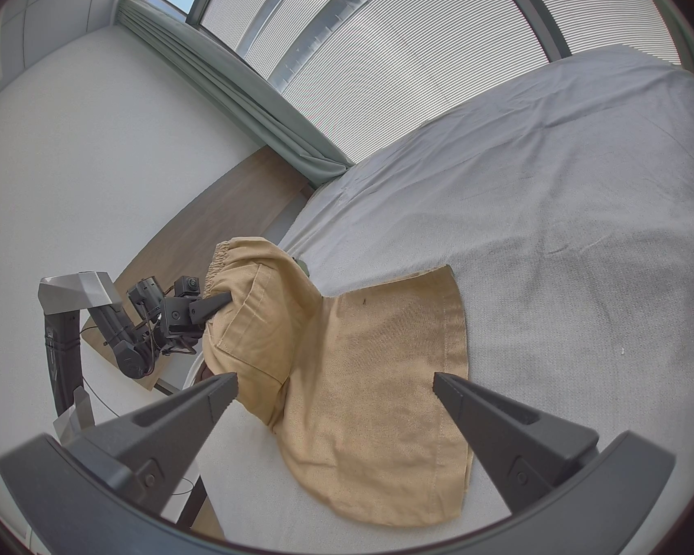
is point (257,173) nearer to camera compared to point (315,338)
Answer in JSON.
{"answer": false}
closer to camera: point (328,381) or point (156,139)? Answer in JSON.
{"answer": "point (328,381)"}
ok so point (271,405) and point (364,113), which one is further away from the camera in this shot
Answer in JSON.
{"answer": "point (364,113)"}
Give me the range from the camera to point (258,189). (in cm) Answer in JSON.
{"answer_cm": 111.9}
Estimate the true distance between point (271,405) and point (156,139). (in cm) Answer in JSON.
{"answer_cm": 141.2}
